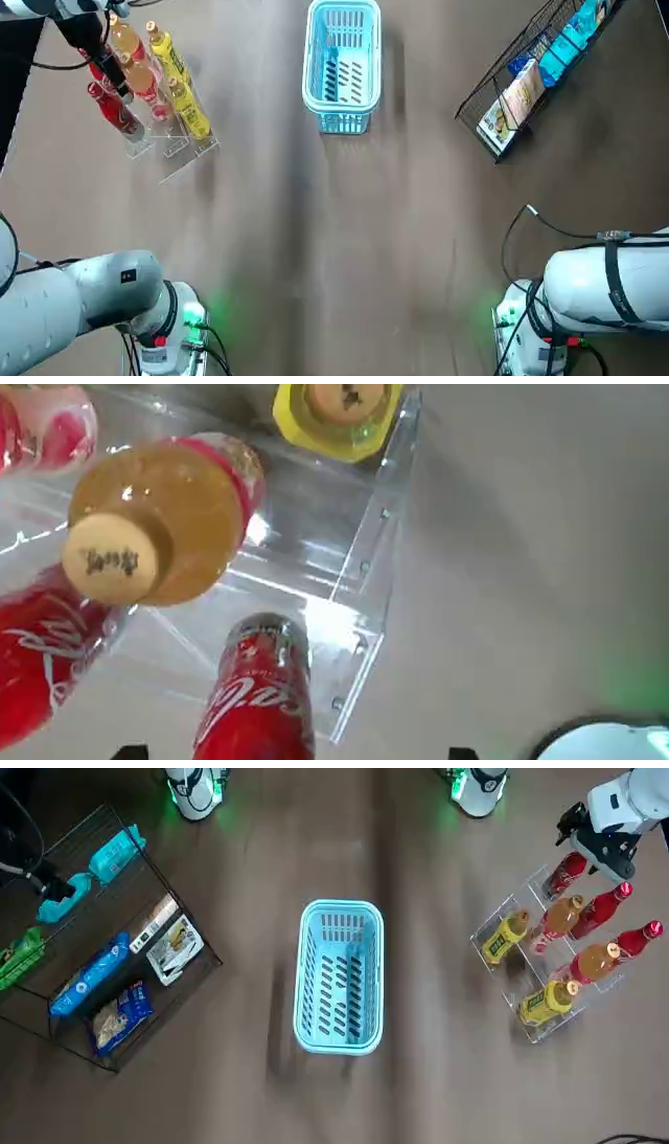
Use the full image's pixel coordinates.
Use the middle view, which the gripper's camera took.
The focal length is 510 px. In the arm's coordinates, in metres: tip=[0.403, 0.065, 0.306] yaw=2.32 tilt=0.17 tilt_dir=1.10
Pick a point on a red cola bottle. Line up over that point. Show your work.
Red cola bottle: at (252, 754)
Spot straight below the gripper: (303, 548)
Error right in the image ≈ -0.020 m
Error up in the image ≈ -0.020 m
Image right, in the arm's axes = (cos(yaw), sin(yaw)) = (cos(2.32), sin(2.32)) = (-0.681, 0.732)
Image up, in the arm's axes = (-sin(yaw), cos(yaw)) = (-0.732, -0.681)
Move = error right × image right + error up × image up = -0.020 × (-0.681, 0.732) + (-0.020) × (-0.732, -0.681) = (0.028, -0.001) m
Goal = tip + move = (0.403, 0.065) + (0.028, -0.001) = (0.431, 0.064) m
Length of the move = √(0.028² + (-0.001)²) = 0.028 m
Lined up already (within 0.02 m)? 0.028 ≥ 0.02, so no
